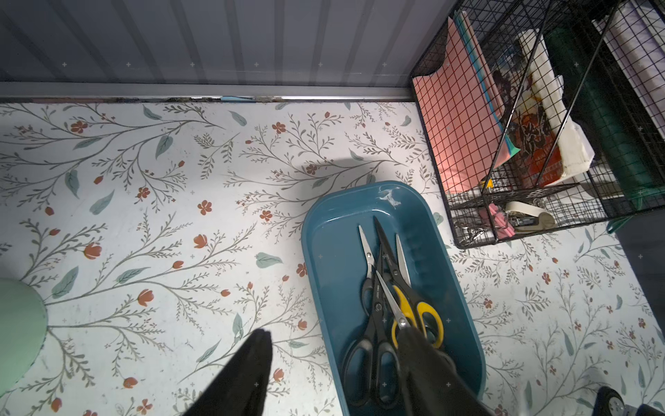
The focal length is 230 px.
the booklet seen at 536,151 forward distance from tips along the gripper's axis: 10.3 inches
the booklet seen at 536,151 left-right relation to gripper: right
